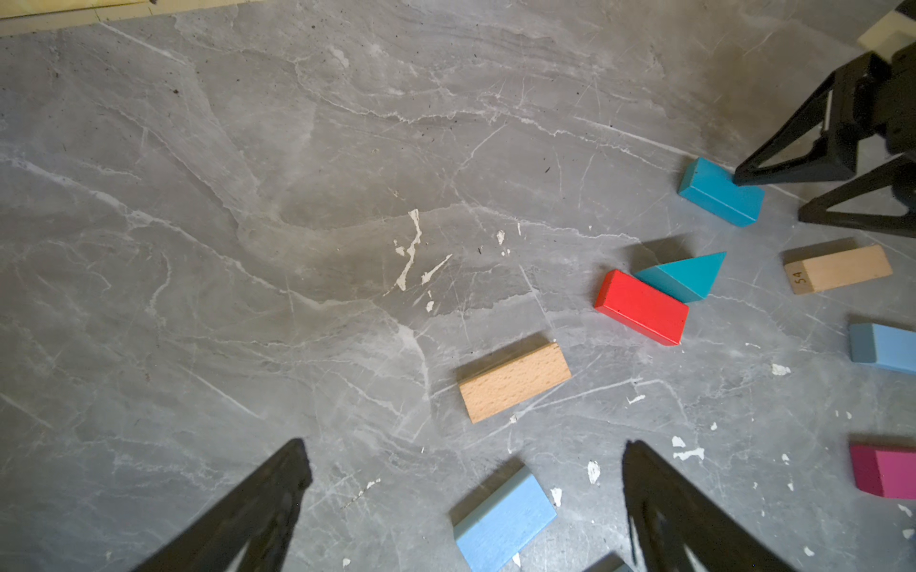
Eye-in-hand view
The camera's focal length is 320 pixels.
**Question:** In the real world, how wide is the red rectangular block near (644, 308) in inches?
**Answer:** 1.3

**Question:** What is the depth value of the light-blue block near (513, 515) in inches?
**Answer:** 7.7

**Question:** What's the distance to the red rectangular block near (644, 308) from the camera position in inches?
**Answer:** 9.0

